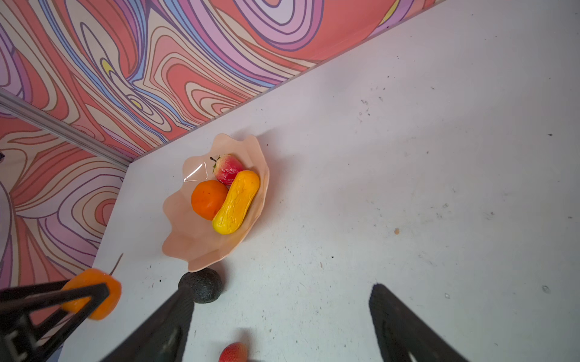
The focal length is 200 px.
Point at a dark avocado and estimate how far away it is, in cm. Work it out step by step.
Pixel: (204, 281)
Endpoints: (190, 272), (217, 298)
Apparent span = √((217 - 190)² + (298 - 272)²) = 37 px
True span ≈ 6.1 cm
Depth = focal length × true span / apparent span = 200 × 6.1 / 37 = 33.0 cm
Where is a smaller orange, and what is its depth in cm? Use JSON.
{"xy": [210, 192], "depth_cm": 37.7}
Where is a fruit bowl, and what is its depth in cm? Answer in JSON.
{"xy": [194, 243], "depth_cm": 39.3}
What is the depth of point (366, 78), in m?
0.400
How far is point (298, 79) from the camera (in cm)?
50.0
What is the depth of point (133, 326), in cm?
42.1
